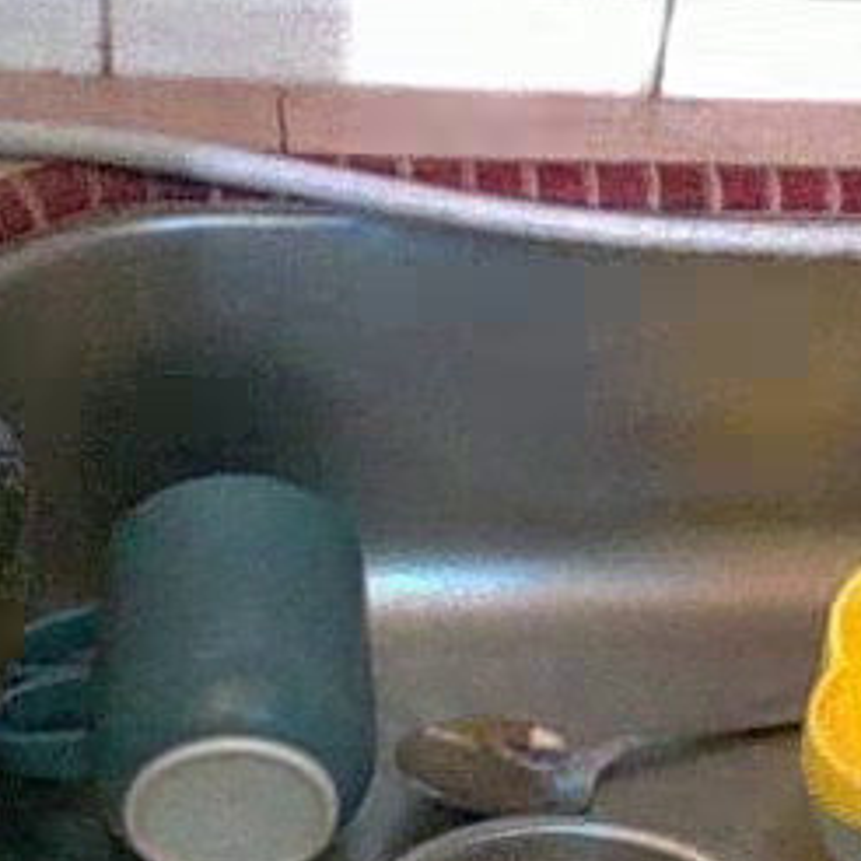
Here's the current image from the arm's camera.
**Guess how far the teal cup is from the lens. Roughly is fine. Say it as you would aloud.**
fourteen inches

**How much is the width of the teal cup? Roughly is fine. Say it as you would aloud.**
three inches

